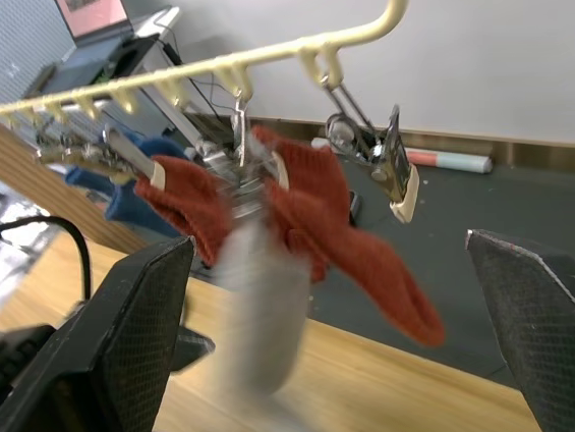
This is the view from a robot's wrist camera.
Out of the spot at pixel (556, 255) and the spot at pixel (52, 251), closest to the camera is the spot at pixel (556, 255).
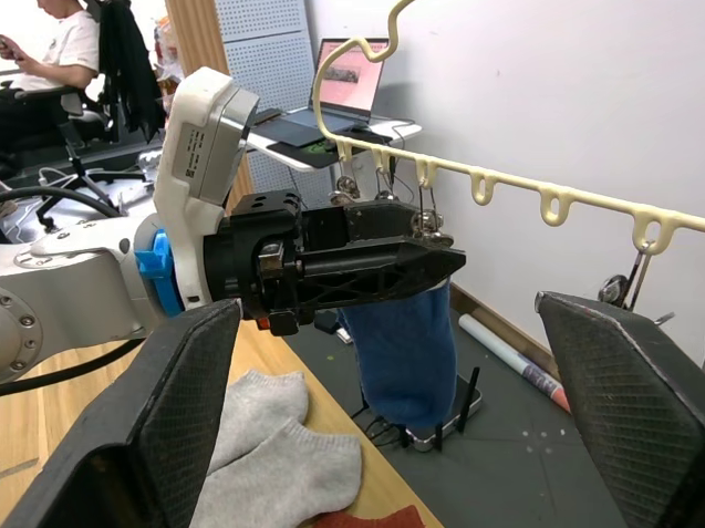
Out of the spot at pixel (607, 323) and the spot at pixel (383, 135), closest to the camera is the spot at pixel (607, 323).
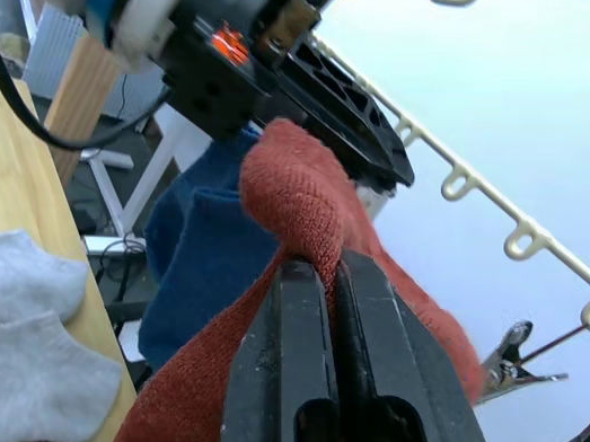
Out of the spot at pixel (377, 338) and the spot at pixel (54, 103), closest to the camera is the spot at pixel (377, 338).
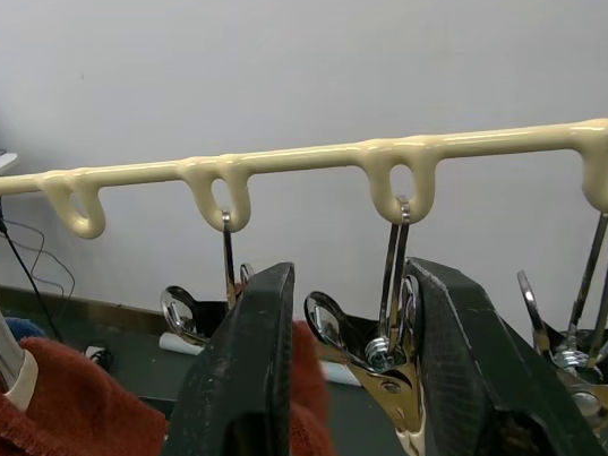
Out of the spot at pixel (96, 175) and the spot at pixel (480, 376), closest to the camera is the spot at pixel (480, 376).
